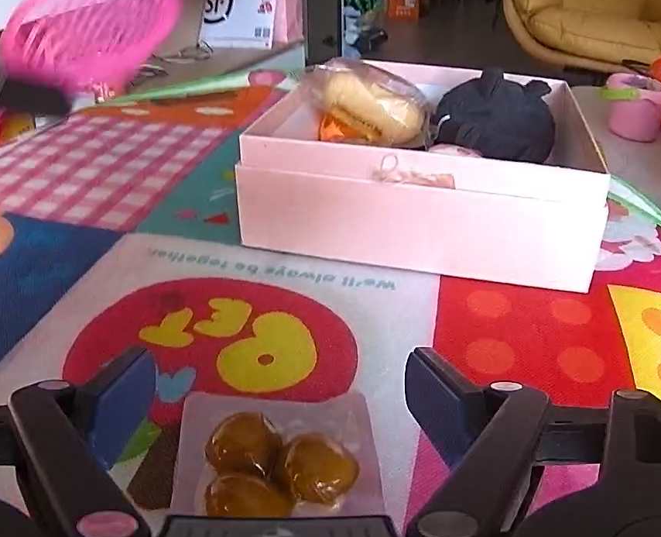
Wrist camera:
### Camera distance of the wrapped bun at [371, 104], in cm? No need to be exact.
36 cm

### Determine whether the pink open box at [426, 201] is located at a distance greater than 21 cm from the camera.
yes

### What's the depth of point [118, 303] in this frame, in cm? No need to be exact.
29 cm

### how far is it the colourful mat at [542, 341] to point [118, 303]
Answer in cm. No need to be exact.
21 cm

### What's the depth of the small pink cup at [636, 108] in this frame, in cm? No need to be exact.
80 cm

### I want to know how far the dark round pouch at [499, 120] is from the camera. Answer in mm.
372 mm

